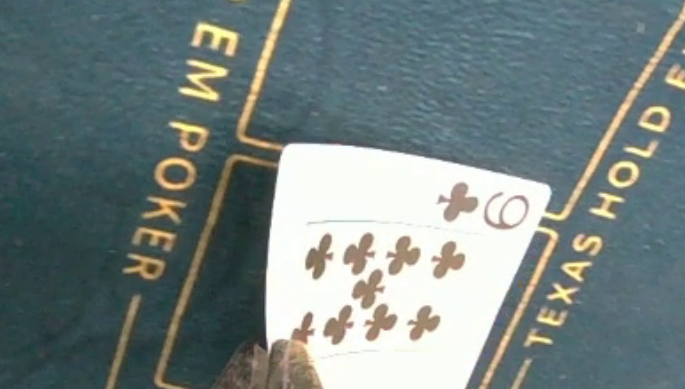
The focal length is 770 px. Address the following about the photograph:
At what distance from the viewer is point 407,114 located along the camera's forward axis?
17.0cm

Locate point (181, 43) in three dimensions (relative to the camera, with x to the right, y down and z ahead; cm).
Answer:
(-3.1, -2.8, 14.8)

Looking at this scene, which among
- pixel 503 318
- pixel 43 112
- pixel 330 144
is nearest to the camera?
pixel 43 112

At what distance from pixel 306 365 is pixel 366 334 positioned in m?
0.060

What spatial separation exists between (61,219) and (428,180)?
80 millimetres

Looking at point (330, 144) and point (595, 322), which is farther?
point (595, 322)

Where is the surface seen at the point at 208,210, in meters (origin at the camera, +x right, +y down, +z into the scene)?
(-0.029, 0.004, 0.163)

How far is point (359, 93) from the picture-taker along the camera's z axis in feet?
0.542

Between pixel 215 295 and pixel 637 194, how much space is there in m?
0.109

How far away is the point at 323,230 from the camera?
0.172 m

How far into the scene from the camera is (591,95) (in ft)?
0.598

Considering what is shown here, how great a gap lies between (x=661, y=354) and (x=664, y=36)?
0.307 feet

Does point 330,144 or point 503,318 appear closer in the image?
point 330,144

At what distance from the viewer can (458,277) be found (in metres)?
0.188

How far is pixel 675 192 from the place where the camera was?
201 millimetres

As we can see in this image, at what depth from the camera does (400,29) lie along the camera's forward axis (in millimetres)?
162

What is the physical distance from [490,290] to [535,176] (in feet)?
0.100

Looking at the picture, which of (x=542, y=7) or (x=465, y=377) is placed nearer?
(x=542, y=7)

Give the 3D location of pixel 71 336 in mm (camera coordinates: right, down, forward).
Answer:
(-60, 31, 165)

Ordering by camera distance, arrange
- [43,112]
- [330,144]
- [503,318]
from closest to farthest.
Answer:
[43,112]
[330,144]
[503,318]

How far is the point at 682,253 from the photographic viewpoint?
20.9 cm

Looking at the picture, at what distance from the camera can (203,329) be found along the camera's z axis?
174mm

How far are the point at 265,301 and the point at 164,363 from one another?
1.09 inches
